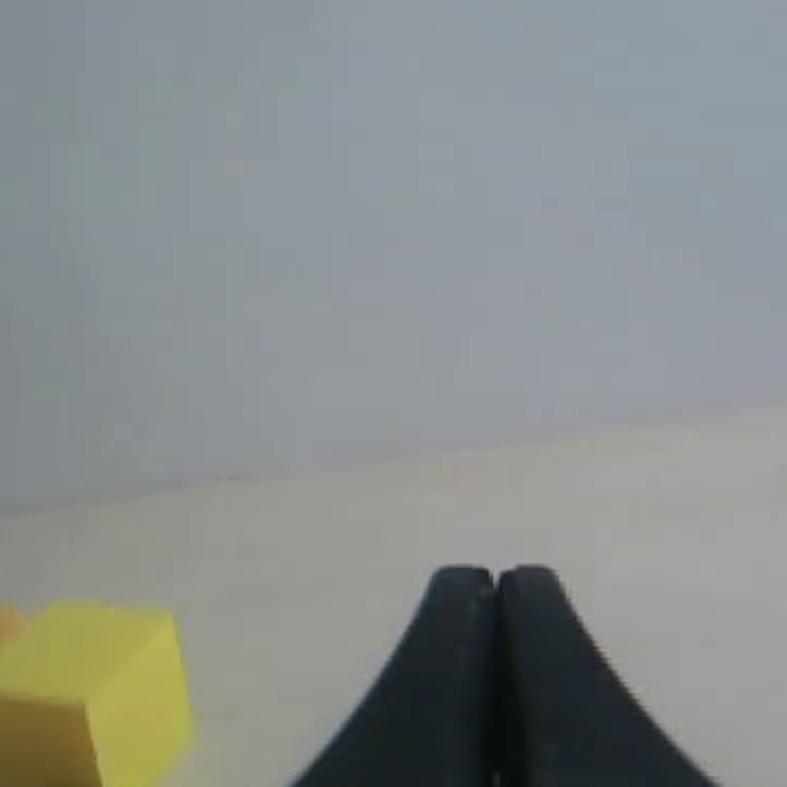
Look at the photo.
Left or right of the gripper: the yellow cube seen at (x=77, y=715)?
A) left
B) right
A
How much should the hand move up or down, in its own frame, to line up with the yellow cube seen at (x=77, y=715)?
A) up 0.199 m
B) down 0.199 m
B
